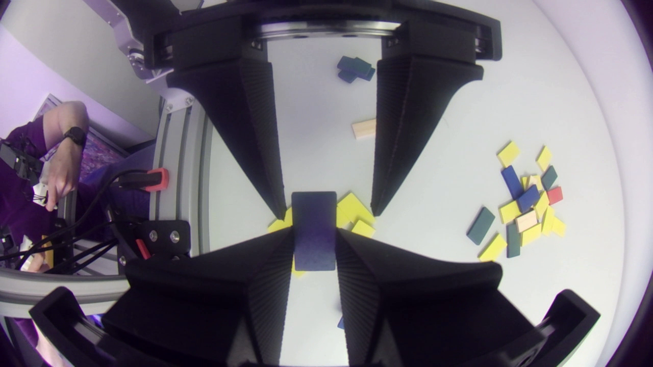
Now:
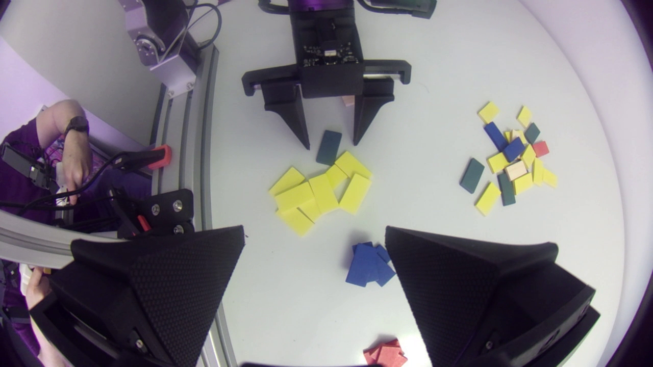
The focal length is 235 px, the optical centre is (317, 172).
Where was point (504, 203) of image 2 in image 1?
[508, 255]
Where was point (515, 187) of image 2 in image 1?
[522, 239]
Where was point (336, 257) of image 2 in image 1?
[331, 299]
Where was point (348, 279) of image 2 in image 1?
[340, 325]
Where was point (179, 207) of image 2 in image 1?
[176, 238]
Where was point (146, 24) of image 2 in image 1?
[133, 38]
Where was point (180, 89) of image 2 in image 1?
[178, 104]
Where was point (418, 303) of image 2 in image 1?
on the gripper
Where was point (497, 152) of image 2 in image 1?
[510, 200]
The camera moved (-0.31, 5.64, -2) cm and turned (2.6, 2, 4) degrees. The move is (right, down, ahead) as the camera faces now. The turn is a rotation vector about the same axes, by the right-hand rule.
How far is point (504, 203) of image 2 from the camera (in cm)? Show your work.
Match in image 1: (508, 255)
Lens distortion: too large to triangulate
Estimated depth ≈ 22.5 cm
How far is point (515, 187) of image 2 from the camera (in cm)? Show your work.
Match in image 1: (522, 239)
Lens distortion: too large to triangulate
Estimated depth ≈ 22.4 cm
